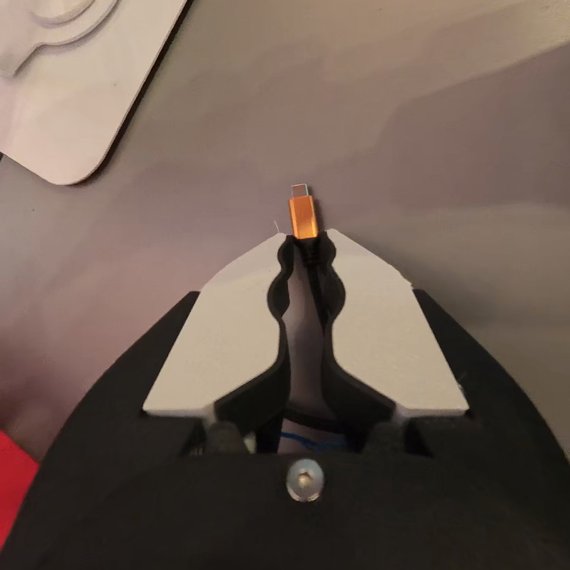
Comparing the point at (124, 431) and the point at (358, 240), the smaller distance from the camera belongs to the point at (124, 431).
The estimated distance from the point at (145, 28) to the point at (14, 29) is 0.099 metres.
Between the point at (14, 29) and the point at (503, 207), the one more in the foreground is the point at (503, 207).
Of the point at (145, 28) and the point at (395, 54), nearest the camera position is the point at (395, 54).
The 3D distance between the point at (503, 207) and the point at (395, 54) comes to 0.086 metres.
